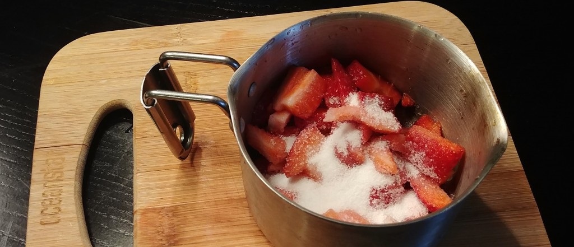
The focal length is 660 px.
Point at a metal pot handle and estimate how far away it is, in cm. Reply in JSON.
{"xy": [172, 99], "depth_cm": 24.3}
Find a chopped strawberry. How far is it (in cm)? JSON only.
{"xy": [365, 118], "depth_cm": 25.9}
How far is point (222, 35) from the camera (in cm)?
32.1
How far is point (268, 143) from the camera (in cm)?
25.7
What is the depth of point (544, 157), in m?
0.327
